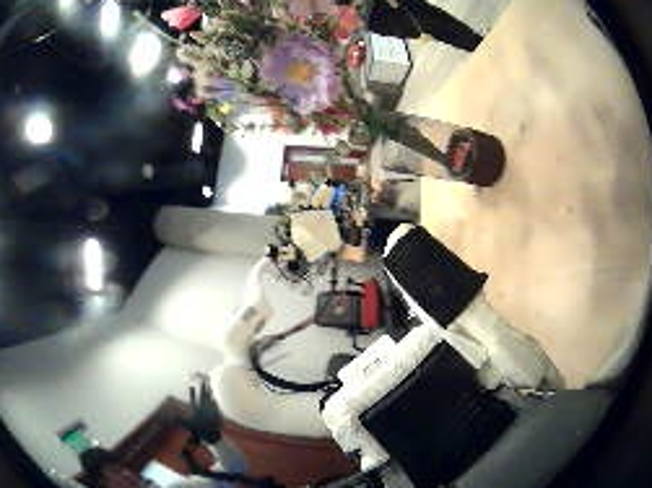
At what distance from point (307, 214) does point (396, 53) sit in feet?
9.694

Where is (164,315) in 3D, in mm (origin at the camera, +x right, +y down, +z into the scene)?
(-1845, 914, 1785)

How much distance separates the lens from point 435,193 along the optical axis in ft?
1.975

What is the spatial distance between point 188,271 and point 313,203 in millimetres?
2754

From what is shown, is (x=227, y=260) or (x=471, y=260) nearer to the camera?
(x=471, y=260)

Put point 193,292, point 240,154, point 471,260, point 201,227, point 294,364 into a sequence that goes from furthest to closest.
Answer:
point 240,154 > point 201,227 > point 193,292 > point 294,364 > point 471,260

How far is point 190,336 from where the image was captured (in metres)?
1.689

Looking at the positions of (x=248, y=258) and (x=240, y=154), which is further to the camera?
(x=240, y=154)

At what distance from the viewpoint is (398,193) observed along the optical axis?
2.397 meters

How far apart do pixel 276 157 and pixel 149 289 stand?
3568 millimetres

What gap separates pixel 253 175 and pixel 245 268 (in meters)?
2.406

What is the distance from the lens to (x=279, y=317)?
2159mm

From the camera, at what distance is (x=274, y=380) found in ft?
1.474

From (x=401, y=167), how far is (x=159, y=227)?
3.430 meters

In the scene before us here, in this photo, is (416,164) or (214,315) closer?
(416,164)

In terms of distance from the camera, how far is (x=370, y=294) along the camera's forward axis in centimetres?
199.9

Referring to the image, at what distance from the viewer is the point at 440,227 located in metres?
0.572

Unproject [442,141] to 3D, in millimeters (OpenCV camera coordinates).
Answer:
(215, -174, 294)

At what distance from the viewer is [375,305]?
1.855 meters

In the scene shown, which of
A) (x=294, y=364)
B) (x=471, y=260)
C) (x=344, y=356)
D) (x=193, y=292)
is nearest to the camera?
(x=471, y=260)

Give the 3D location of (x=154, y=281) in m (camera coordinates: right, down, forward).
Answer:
(-2.342, 0.609, 2.094)

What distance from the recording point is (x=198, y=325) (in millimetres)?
1816

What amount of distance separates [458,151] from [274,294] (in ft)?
7.864
